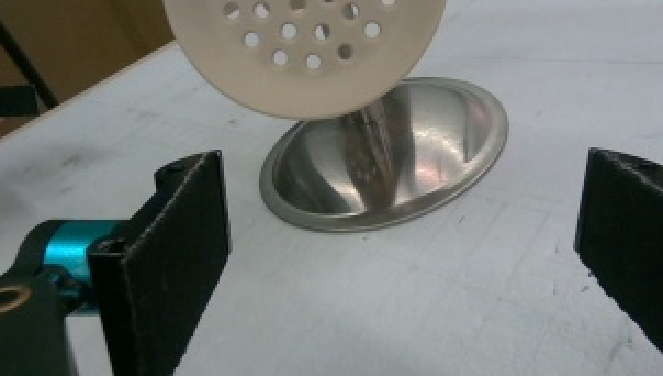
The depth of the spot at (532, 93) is 0.268 m.
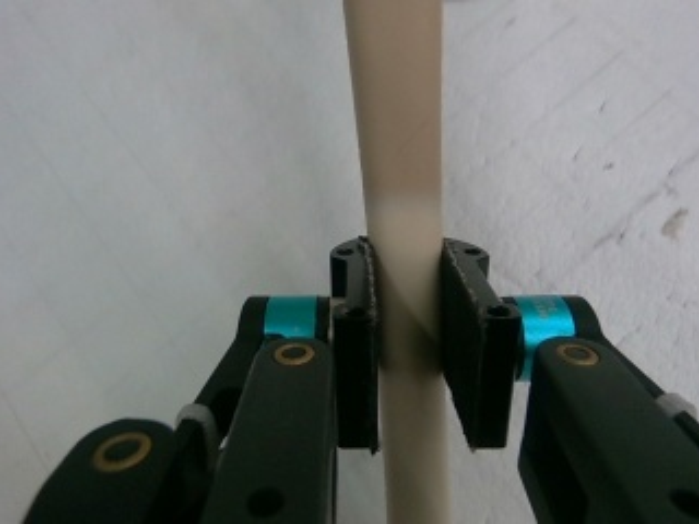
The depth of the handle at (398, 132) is 0.083 m.
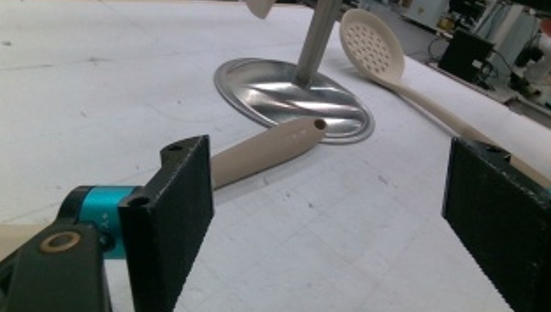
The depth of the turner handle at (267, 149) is 0.236 m.
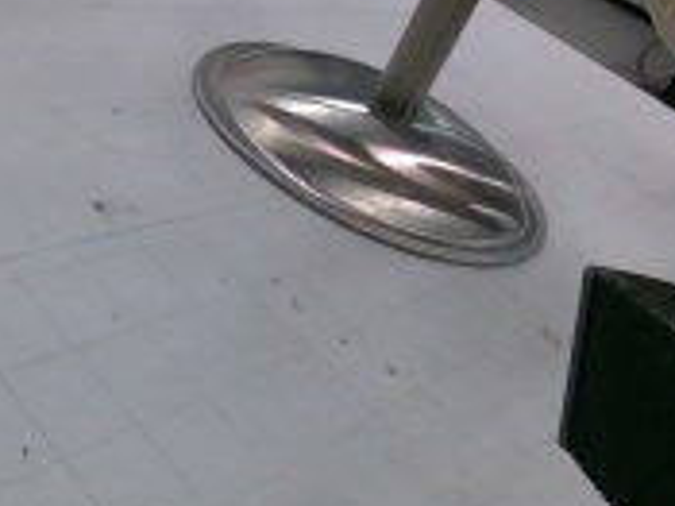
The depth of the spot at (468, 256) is 0.293 m.
